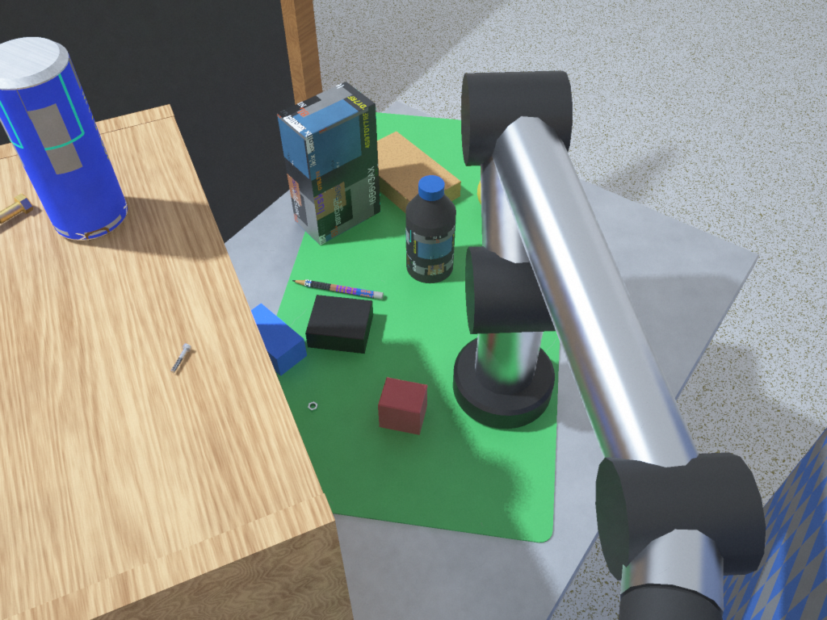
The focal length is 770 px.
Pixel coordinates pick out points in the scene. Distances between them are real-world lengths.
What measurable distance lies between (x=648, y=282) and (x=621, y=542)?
0.51 meters

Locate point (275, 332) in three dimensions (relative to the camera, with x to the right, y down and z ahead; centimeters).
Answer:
(-15.8, 2.5, 88.1)

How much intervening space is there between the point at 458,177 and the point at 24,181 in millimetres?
632

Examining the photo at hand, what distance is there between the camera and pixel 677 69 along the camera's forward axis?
2.67 meters

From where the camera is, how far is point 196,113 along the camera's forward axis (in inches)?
47.55

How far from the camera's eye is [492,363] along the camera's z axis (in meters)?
0.79

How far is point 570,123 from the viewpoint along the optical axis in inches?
27.01

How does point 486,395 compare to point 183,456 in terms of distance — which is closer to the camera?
point 183,456

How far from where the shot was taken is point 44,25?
931mm

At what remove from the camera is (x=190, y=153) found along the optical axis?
123.6 cm

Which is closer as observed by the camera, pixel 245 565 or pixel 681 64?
pixel 245 565

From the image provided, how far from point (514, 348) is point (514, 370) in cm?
3.9

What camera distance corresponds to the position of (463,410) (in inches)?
33.28

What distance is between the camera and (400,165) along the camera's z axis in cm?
107.5

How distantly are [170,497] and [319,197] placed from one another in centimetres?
58.4

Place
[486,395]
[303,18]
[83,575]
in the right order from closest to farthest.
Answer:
[83,575], [486,395], [303,18]

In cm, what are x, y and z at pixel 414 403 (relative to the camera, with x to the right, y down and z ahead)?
(0.1, 9.8, 80.4)

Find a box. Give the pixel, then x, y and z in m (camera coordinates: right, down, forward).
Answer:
(332, 161), at (-0.098, -0.181, 0.931)
